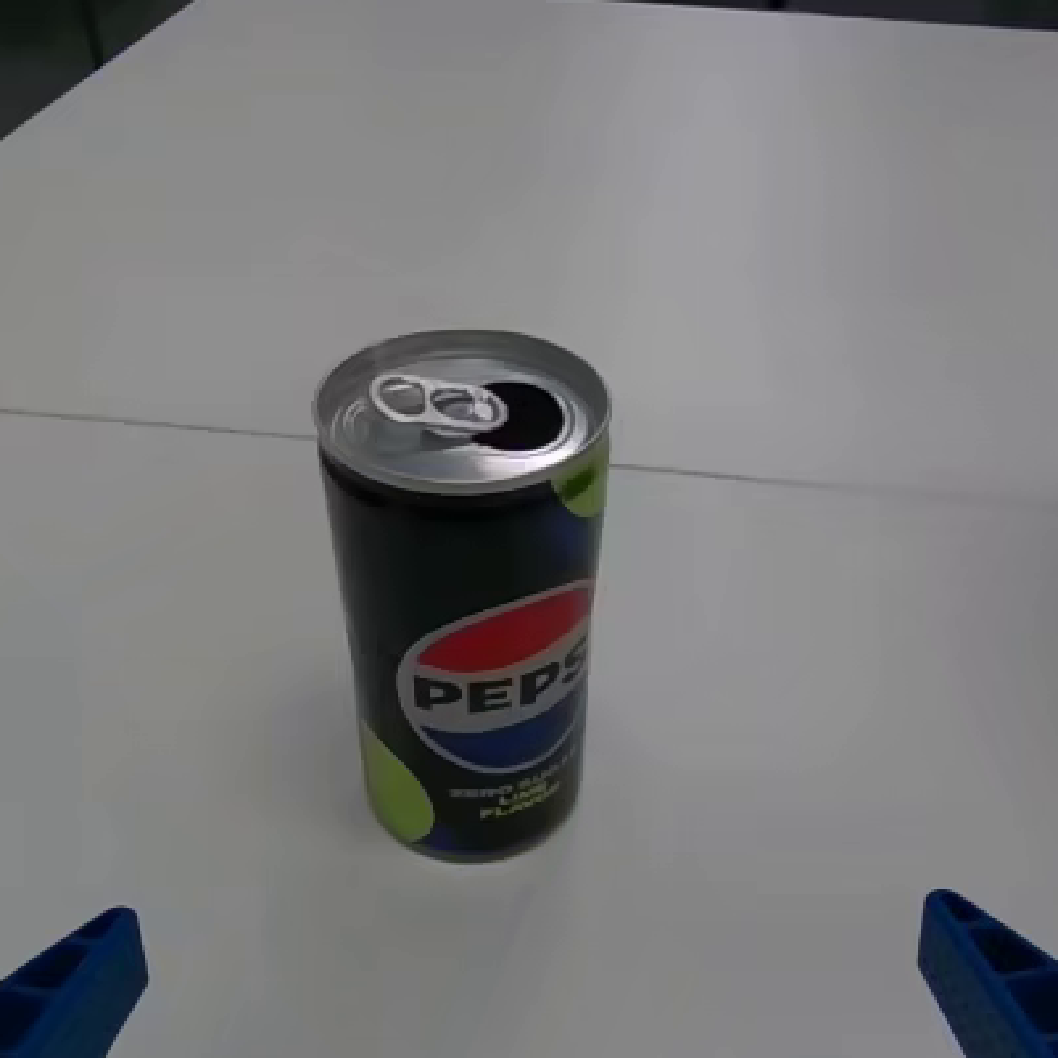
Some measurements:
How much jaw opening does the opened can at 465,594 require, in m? Approximately 0.047 m.
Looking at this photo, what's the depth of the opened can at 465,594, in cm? Approximately 17.9 cm.
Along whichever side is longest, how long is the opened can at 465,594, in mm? Approximately 115 mm.
